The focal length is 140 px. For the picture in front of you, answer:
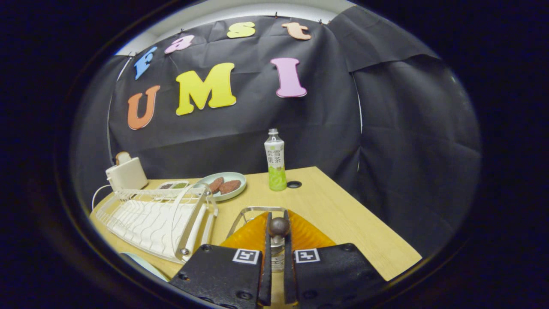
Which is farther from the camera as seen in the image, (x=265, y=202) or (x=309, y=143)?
(x=309, y=143)

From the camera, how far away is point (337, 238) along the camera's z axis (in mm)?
207

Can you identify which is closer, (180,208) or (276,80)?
(180,208)

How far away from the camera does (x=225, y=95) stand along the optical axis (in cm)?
58.8

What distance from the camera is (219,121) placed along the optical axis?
2.017 feet

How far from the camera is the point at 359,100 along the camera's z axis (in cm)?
66.9

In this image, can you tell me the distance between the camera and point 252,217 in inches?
12.20

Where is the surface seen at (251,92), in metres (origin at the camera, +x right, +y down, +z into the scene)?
(-0.131, -0.378, 0.605)

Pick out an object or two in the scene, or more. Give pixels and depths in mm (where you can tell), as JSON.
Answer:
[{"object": "tea bottle", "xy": [276, 161], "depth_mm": 410}, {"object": "orange basket", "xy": [307, 235], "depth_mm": 90}, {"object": "wooden table", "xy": [343, 214], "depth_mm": 276}, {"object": "spoon", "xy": [279, 228]}, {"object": "white toaster", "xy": [126, 172]}, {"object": "green plate", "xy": [233, 177]}]

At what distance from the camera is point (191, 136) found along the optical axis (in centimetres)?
60.1

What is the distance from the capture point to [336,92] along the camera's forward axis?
0.66m

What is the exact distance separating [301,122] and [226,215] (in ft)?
1.93

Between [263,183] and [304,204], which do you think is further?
[263,183]

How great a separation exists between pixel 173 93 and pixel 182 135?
0.30m

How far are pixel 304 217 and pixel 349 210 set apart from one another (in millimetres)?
116

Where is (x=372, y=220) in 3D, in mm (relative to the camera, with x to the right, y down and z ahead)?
(212, 160, 225)

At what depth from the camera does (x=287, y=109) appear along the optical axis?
655 millimetres

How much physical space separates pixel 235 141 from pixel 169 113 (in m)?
0.44
